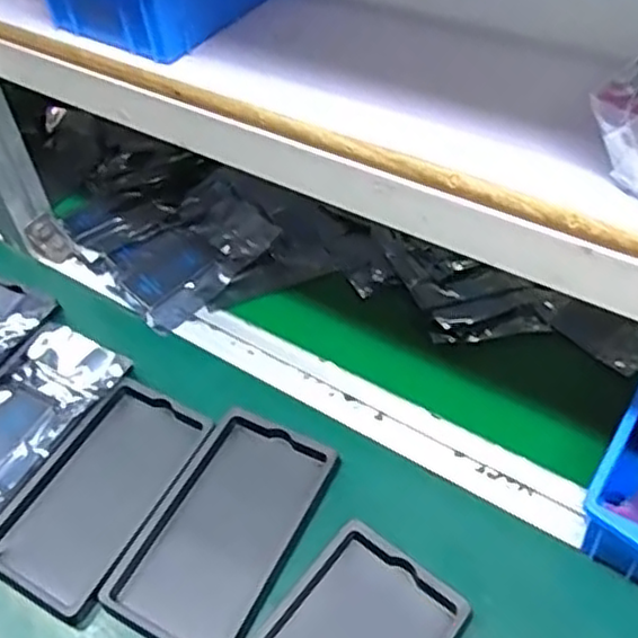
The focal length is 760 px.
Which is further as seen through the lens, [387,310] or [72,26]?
[387,310]

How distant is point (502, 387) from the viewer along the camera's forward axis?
609mm

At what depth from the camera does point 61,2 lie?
0.52 m

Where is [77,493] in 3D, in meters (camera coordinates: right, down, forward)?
(-0.171, 0.122, 0.548)

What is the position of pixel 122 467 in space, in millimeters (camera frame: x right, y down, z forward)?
(-141, 105, 553)

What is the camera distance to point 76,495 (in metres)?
0.55

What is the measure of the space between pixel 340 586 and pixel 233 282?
27.8 cm

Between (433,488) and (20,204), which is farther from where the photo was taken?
(20,204)

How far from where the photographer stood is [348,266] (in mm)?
715

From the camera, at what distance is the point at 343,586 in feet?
1.61

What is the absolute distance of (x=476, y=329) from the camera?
616mm

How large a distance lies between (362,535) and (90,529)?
0.18m

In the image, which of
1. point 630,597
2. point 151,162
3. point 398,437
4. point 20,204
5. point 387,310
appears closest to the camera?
point 630,597

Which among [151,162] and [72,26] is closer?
[72,26]

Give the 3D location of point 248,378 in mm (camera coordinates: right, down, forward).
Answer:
(-56, 46, 607)

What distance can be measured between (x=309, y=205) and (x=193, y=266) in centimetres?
12.0

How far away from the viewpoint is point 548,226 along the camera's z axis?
39.3 centimetres

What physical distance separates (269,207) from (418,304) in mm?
171

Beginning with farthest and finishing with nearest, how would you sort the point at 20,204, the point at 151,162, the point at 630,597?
the point at 151,162, the point at 20,204, the point at 630,597

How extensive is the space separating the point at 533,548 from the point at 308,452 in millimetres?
161

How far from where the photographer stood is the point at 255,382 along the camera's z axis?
1.985 ft

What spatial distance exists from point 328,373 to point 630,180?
0.30 meters

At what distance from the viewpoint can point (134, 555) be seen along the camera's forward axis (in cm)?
51.2
